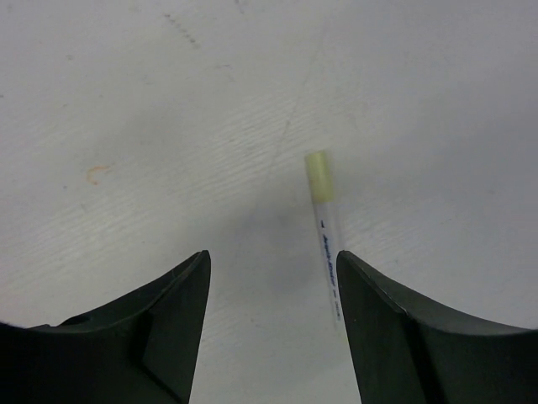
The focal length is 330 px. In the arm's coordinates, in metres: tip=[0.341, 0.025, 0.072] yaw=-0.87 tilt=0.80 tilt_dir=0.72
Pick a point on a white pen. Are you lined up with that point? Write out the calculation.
White pen: at (320, 180)
Spot straight below the gripper: (276, 227)
Offset right in the image: about 0.028 m
Offset up in the image: about 0.030 m
Image right, in the arm's axes = (cos(yaw), sin(yaw)) = (cos(-0.87), sin(-0.87)) = (0.645, -0.764)
Image up, in the arm's axes = (-sin(yaw), cos(yaw)) = (0.764, 0.645)
Move = offset right * image right + offset up * image up = 0.028 * (0.645, -0.764) + 0.030 * (0.764, 0.645) = (0.041, -0.002) m
New position = tip + move = (0.341, 0.025) + (0.041, -0.002) = (0.382, 0.023) m
Distance to move = sqrt(0.041^2 + (-0.002)^2) = 0.041 m
Lined up (within 0.02 m)? 0.041 >= 0.02, so no
